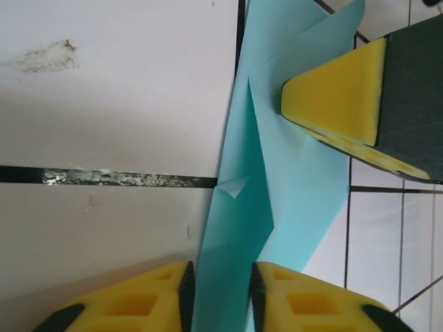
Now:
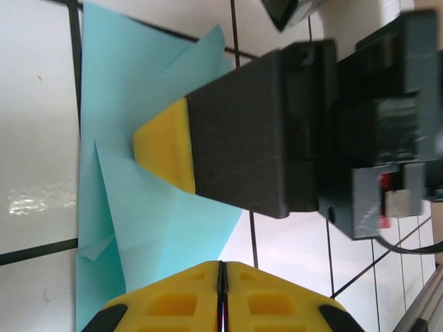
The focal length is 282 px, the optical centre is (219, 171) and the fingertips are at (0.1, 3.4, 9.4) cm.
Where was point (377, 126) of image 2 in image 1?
out of view
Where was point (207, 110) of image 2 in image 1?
[409, 54]
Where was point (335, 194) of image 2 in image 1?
out of view
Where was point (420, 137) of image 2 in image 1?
out of view
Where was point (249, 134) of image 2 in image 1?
out of view
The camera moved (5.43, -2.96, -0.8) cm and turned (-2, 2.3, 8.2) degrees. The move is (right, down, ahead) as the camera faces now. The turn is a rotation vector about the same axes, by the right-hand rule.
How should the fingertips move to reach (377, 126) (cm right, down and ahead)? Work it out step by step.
In image 1: out of view, so can't triangulate
Estimated depth: about 7.7 cm
Right of the camera = (x - centre x) * depth / focal length = (377 - 219) * 7.7 / 282 = 4.3 cm
Down from the camera = (y - centre y) * depth / focal length = (126 - 171) * 7.7 / 282 = -1.2 cm
Offset = (right, down, depth) - fingertips = (4.3, -1.2, 7.7) - (0.1, 3.4, 9.4) = (4.2, -4.6, -1.7) cm
Between the fingers? no
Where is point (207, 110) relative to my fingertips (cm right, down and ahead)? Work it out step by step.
In image 1: (409, 54)
Lens distortion: small
With the camera's turn undone = (409, 54) rotated by (2, -2.3, -8.2) degrees = (377, 20)
Shift in x = 377 - 207 = 170 px
Pixels from centre = 377 - 219 = 158 px
Depth = (focal length * move right - pixels from centre * move ahead) / shift = (282 * 5.43 - 158 * (-0.8)) / 170 = (1531.26 - (-126.4)) / 170 = 1657.66 / 170 = 9.8 cm
Right of the camera = (x - centre x) * depth / focal length = (207 - 219) * 9.8 / 282 = -0.4 cm
Down from the camera = (y - centre y) * depth / focal length = (110 - 171) * 9.8 / 282 = -2.1 cm
Offset = (right, down, depth) - fingertips = (-0.4, -2.1, 9.8) - (0.1, 3.4, 9.4) = (-0.5, -5.5, 0.4) cm
Between the fingers? no
